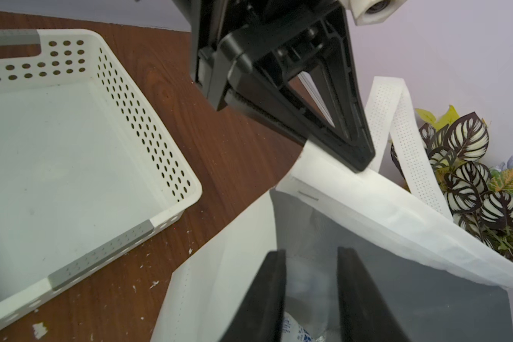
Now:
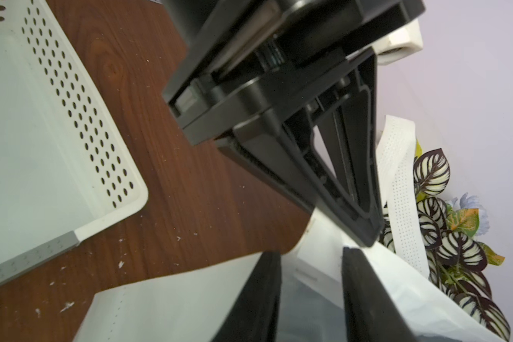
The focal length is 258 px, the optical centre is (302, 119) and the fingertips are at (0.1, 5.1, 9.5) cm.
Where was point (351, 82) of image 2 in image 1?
[319, 31]
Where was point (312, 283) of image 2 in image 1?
[315, 204]
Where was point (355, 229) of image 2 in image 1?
[343, 155]
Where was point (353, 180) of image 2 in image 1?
[344, 119]
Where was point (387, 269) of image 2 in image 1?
[382, 192]
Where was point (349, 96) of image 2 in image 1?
[323, 45]
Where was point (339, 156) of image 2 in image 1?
[331, 101]
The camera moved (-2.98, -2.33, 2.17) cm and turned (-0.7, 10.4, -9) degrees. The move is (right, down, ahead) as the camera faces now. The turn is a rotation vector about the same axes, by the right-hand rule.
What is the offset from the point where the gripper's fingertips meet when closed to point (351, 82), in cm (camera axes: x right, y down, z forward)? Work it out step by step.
Same point in image 1: (319, 31)
Lens distortion: small
Without the rotation = (319, 31) rotated by (0.7, -10.4, 9) degrees = (286, 28)
Parallax in x = 286 - 351 = -65 px
Pixels from centre = 286 - 302 = -16 px
Depth = (focal length * move right - pixels from centre * move ahead) / parallax = (258 * (-2.98) - (-16) * 2.17) / (-65) = (-768.84 - (-34.72)) / (-65) = -734.12 / (-65) = 11.3 cm
Right of the camera = (x - centre x) * depth / focal length = (351 - 302) * 11.3 / 258 = 2.1 cm
Down from the camera = (y - centre y) * depth / focal length = (82 - 119) * 11.3 / 258 = -1.6 cm
From the fingertips = (right, down, depth) - fingertips = (2.1, -1.6, 11.3) - (0.1, 5.1, 9.5) = (2.0, -6.7, 1.8) cm
Between the fingers? no
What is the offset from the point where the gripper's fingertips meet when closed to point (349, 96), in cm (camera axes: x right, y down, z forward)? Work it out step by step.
Same point in image 1: (323, 45)
Lens distortion: small
Without the rotation = (323, 45) rotated by (0.7, -10.4, 9) degrees = (288, 42)
Parallax in x = 288 - 349 = -61 px
Pixels from centre = 288 - 302 = -14 px
Depth = (focal length * move right - pixels from centre * move ahead) / parallax = (258 * (-2.98) - (-14) * 2.17) / (-61) = (-768.84 - (-30.38)) / (-61) = -738.46 / (-61) = 12.1 cm
Right of the camera = (x - centre x) * depth / focal length = (349 - 302) * 12.1 / 258 = 2.2 cm
Down from the camera = (y - centre y) * depth / focal length = (96 - 119) * 12.1 / 258 = -1.1 cm
From the fingertips = (right, down, depth) - fingertips = (2.2, -1.1, 12.1) - (0.1, 5.1, 9.5) = (2.1, -6.2, 2.6) cm
Between the fingers? no
